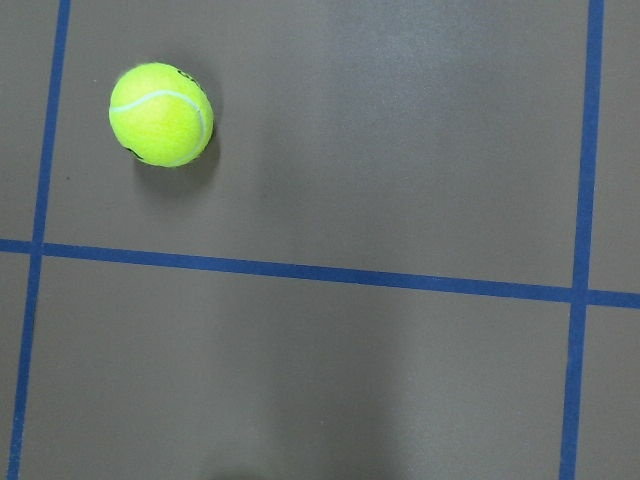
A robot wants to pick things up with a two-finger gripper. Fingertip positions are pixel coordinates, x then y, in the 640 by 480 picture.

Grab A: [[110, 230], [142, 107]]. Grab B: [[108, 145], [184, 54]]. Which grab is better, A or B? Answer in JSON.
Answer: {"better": "B", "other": "finger_hits_object"}

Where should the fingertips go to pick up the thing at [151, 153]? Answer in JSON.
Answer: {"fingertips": [[133, 173], [200, 64]]}

